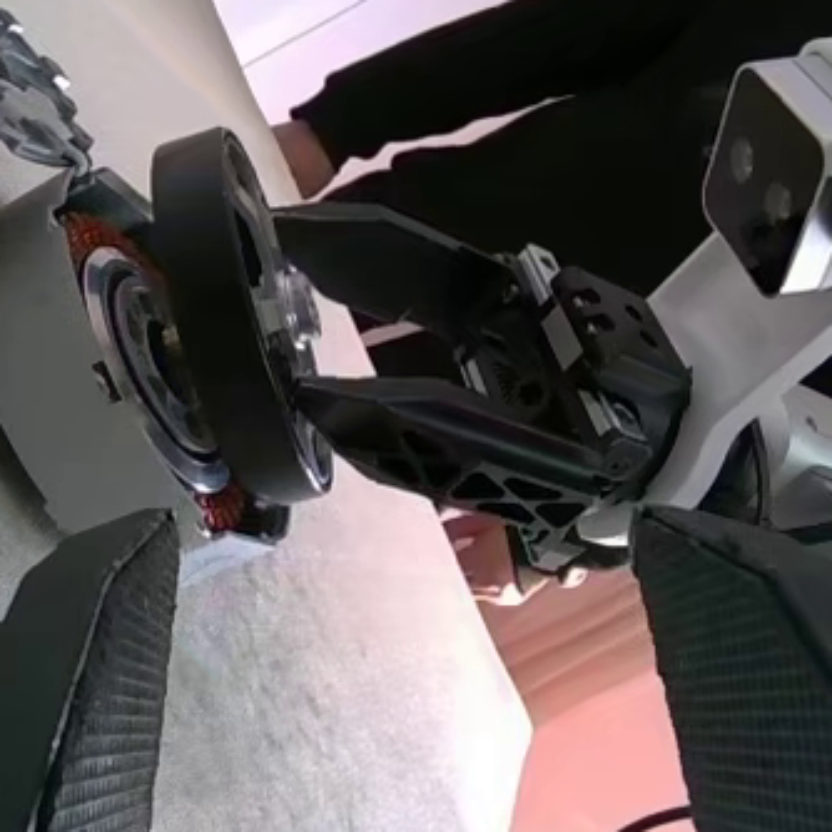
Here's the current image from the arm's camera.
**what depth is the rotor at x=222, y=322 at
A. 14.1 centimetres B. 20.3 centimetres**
B. 20.3 centimetres

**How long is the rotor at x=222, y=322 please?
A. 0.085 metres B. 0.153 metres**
A. 0.085 metres

